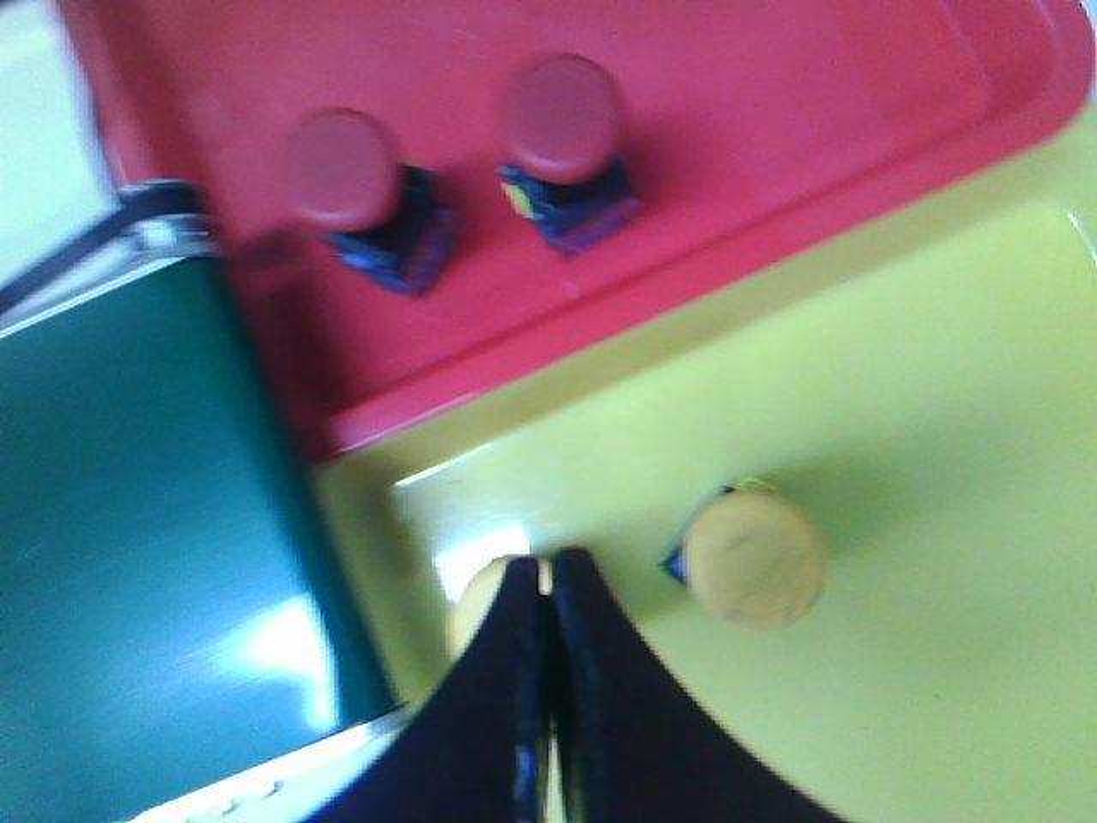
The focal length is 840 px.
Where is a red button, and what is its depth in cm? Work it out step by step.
Position in the image: (561, 107)
Opposite edges: (561, 55), (561, 182)
Span in the image = 182 − 55 = 127 px
Physical span ≈ 3.8 cm
Depth = focal length × physical span ÷ span in the image = 840 × 3.8 ÷ 127 = 25.1 cm
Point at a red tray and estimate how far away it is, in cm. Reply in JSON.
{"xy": [791, 119], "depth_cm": 32.2}
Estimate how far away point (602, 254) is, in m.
0.32
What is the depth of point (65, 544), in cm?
25.2
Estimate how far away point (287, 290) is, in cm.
33.0
